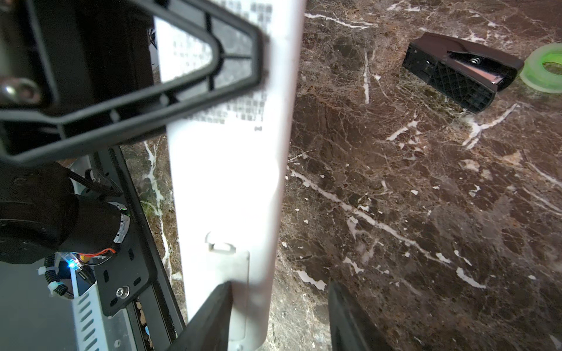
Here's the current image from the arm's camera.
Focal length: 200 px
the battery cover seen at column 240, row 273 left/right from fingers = Left 1.7 centimetres
